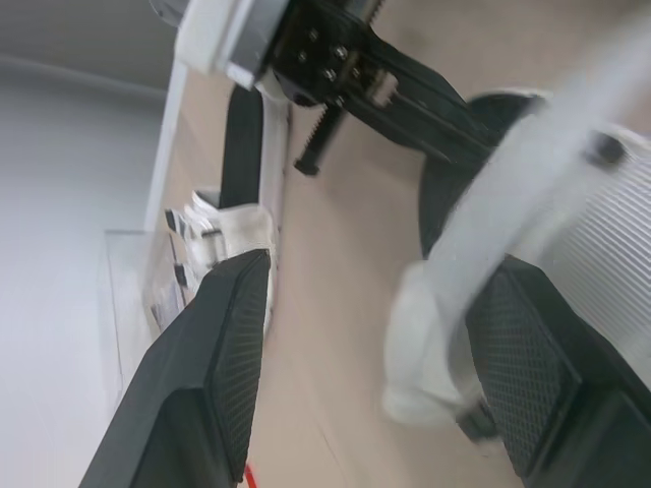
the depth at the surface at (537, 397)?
About 6.6 cm

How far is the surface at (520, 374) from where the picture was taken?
About 7.0 cm

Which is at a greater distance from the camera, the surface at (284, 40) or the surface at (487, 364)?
The surface at (284, 40)

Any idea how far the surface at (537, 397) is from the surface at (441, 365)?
About 2.4 cm

